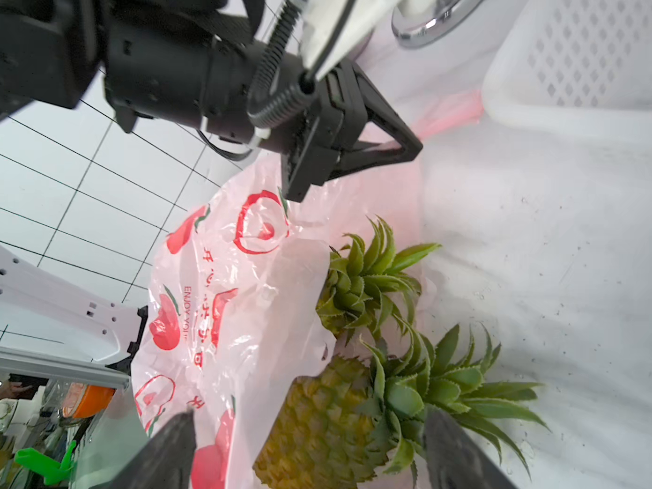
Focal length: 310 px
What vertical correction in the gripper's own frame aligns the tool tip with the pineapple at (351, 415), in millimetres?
Down by 97 mm
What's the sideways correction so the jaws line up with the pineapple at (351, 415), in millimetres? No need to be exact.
Right by 30 mm
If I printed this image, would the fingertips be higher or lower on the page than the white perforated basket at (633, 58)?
Lower
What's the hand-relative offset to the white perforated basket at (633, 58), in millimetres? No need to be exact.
Right by 251 mm, up by 103 mm, forward by 219 mm
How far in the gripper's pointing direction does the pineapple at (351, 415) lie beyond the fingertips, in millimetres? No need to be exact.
79 mm
